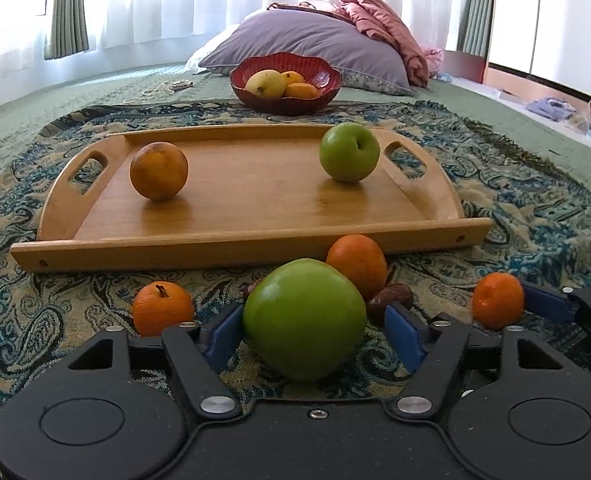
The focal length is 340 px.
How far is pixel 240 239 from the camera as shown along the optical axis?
208 mm

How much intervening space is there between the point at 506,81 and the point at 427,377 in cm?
177.9

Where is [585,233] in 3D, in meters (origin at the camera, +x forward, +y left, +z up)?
(0.278, -0.333, 0.004)

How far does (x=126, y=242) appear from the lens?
197mm

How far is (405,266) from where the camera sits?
0.763ft

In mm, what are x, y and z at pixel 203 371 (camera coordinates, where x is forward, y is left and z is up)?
(75, 23, -32)

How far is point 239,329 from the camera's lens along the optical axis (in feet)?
0.443

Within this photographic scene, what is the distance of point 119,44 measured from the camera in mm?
1358

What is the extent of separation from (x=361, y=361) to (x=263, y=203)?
16.4cm

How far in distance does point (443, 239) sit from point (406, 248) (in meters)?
0.031

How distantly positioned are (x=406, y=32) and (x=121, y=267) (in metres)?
1.180

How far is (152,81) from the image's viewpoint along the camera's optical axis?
0.954 metres

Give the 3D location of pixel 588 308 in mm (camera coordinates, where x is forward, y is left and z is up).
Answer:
(130, -162, -41)

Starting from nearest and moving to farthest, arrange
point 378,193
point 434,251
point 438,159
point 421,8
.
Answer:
point 434,251 → point 378,193 → point 438,159 → point 421,8

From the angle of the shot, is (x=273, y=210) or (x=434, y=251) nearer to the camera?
(x=434, y=251)

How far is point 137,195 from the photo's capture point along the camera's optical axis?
286mm

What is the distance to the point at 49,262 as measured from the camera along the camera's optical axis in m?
0.192

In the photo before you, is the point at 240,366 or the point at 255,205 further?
the point at 255,205

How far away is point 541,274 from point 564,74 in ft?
4.338

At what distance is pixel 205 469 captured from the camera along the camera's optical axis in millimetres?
44

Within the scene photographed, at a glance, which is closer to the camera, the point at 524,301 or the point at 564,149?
the point at 524,301

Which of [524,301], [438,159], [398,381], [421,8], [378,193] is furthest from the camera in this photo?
[421,8]

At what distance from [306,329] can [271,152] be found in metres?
0.287
